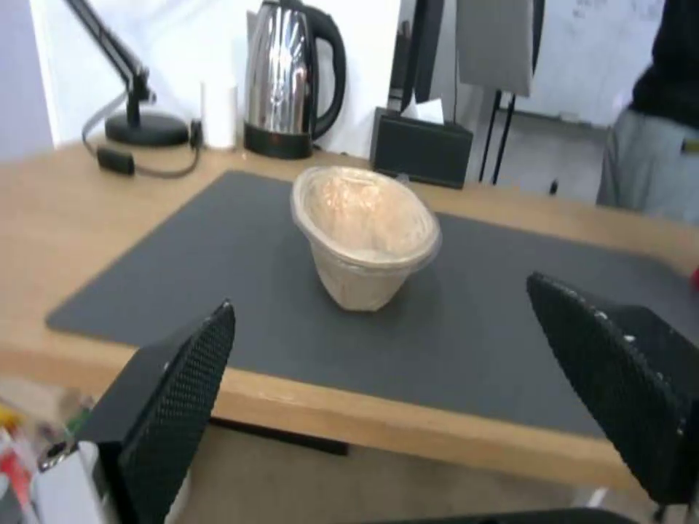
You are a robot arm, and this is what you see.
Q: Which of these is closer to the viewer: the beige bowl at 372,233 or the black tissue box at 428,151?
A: beige bowl
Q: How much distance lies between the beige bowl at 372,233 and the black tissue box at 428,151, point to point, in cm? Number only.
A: 36.7
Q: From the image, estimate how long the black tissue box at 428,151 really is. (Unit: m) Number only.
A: 0.199
